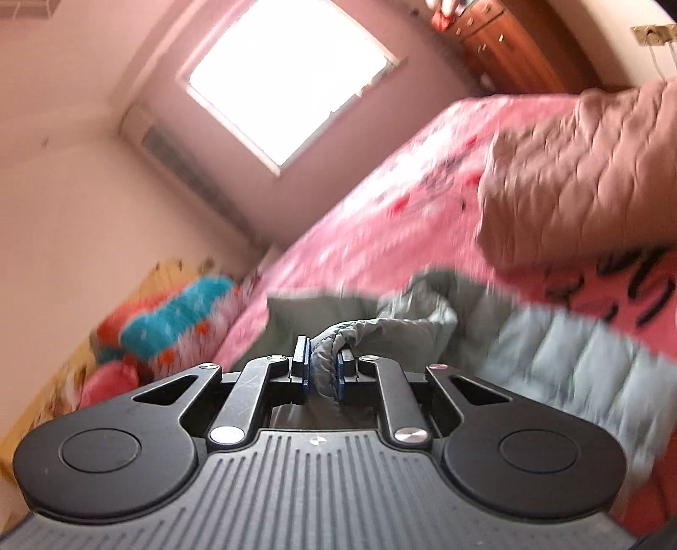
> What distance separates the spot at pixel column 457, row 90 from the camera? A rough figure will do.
2.0 metres
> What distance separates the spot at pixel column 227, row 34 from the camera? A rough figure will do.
1.9 metres
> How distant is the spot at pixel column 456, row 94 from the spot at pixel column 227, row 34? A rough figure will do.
1.9 metres
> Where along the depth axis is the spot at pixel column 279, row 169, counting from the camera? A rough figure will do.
2.4 metres
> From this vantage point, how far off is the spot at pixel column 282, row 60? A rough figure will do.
2.0 metres
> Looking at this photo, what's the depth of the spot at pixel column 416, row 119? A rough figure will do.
2.1 metres
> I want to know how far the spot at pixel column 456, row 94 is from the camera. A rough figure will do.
2.0 metres
